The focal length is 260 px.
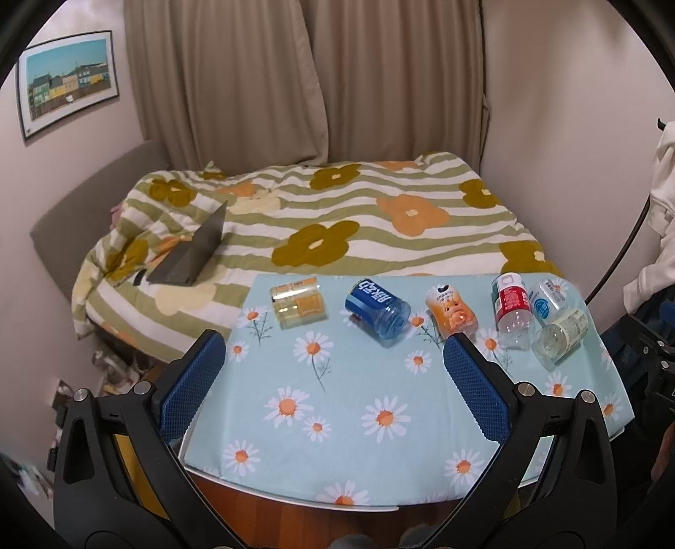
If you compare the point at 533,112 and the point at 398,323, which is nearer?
the point at 398,323

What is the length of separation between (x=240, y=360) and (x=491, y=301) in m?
0.45

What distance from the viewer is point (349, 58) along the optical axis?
112.9 centimetres

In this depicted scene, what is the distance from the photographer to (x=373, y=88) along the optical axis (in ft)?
4.10

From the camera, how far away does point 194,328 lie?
2.304 feet

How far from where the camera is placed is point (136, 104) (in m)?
1.09

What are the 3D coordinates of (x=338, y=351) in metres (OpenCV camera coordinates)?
(0.005, 0.142, 0.381)

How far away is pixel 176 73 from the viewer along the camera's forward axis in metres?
1.05

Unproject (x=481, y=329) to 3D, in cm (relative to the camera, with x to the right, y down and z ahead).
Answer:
(24.5, 11.9, 37.9)

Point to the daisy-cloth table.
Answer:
(359, 422)

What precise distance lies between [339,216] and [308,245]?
0.576ft

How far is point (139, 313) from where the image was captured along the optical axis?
71.4cm

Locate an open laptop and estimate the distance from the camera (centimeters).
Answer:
(194, 253), 73.6 centimeters

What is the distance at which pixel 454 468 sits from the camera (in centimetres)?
22.0

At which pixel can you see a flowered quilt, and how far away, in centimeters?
(337, 220), 95.9 centimeters

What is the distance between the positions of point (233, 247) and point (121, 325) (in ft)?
1.83

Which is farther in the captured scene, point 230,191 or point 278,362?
point 230,191

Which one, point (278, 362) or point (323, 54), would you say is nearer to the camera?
point (278, 362)

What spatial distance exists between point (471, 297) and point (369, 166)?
1031 millimetres

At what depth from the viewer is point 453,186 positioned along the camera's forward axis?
3.731ft
